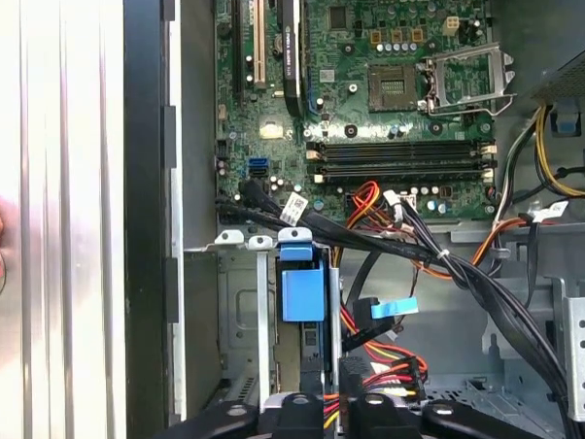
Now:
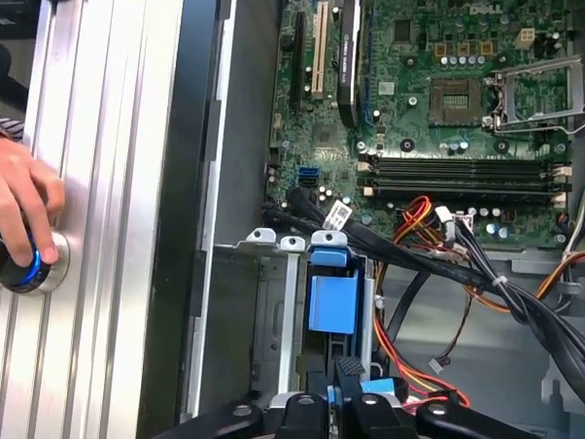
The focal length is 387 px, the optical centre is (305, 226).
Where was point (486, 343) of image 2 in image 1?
[432, 307]
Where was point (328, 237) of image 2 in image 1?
[294, 233]
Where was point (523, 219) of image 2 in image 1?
[458, 194]
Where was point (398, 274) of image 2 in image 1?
[352, 254]
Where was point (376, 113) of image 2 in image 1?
[319, 101]
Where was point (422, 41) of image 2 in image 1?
[358, 28]
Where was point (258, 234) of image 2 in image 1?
[225, 236]
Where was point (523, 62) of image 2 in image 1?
[450, 48]
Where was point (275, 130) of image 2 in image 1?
[220, 122]
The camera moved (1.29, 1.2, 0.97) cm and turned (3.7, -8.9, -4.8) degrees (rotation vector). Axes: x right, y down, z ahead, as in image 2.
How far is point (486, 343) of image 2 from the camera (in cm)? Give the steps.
Match in image 1: (432, 307)
Lens distortion: small
Without the rotation = (432, 307) rotated by (-3.7, 8.9, 4.8) degrees = (496, 354)
Shift in y = 354 - 343 = 11 px
Pixels from centre = 354 - 226 = 128 px
Depth = (focal length * move down - pixels from centre * move ahead) / shift = (387 * 1.2 - 128 * 0.97) / 11 = (464.4 - 124.16) / 11 = 340.24 / 11 = 30.9 cm
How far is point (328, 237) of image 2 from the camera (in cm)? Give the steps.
Match in image 1: (294, 233)
Lens distortion: small
Without the rotation = (294, 233) rotated by (-3.7, 8.9, 4.8) degrees = (353, 260)
Shift in x = 353 - 328 = 25 px
Pixels from centre = 353 - 305 = 48 px
Depth = (focal length * move right - pixels from centre * move ahead) / shift = (387 * 1.29 - 48 * 0.97) / 25 = (499.23 - 46.56) / 25 = 452.67 / 25 = 18.1 cm
